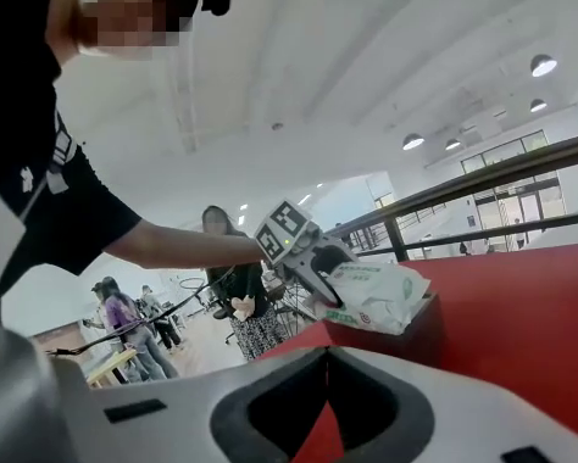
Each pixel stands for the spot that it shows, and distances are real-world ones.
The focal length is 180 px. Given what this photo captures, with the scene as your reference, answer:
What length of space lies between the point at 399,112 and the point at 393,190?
223.4cm

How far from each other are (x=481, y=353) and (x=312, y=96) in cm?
419.7

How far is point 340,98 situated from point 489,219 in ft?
20.33

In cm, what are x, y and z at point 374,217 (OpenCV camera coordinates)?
(47.5, -8.8, 95.8)

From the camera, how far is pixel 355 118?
13.434ft

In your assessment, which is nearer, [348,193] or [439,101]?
[439,101]

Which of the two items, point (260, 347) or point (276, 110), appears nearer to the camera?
point (260, 347)

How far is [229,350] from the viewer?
2.55 meters

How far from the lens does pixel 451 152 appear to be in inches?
170.88

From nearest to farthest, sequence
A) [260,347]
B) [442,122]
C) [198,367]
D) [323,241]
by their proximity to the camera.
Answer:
[323,241] → [260,347] → [198,367] → [442,122]

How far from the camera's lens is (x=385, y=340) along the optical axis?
0.699 feet

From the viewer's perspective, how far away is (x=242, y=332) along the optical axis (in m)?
1.26

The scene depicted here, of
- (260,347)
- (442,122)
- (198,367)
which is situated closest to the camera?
(260,347)

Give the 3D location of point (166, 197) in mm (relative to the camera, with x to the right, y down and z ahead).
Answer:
(-2254, -648, 3212)

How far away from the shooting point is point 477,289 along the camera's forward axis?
0.939ft

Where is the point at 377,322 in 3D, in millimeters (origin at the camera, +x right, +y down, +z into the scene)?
(120, 126, 215)

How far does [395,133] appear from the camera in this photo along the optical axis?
4661 millimetres

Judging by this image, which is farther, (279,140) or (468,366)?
(279,140)

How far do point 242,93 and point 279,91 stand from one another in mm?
662

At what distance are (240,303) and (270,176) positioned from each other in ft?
10.21

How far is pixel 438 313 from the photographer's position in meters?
0.22

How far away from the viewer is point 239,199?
12.129 ft

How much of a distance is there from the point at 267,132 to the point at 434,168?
5.93 meters
